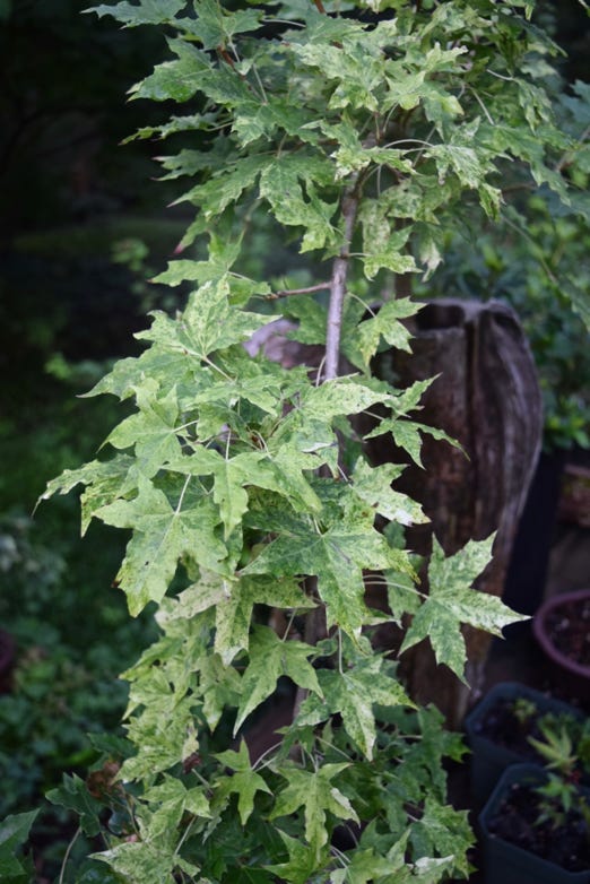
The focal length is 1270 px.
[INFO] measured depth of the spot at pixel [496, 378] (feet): 5.6
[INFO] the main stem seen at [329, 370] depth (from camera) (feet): 4.1
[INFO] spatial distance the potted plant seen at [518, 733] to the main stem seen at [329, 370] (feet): 2.6
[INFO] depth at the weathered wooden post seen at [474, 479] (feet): 5.5
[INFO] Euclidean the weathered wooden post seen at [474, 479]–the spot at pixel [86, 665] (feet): 3.3
